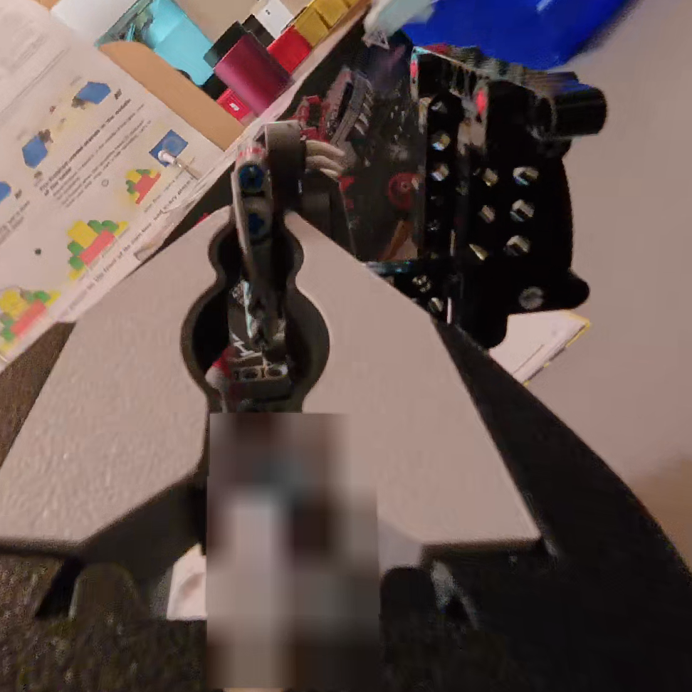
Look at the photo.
1. How far is point (17, 653) to point (300, 184)?
A: 6 centimeters
B: 11 centimeters
B
2. How far is point (30, 361) to point (6, 254)?
A: 47 centimeters
B: 181 centimeters
C: 355 centimeters
D: 93 centimeters
A
3. How far is point (612, 309) to point (188, 601)?
A: 51 centimeters
B: 26 centimeters
B
4. Depth reading at point (454, 658)?
A: 3 centimeters
B: 6 centimeters
B
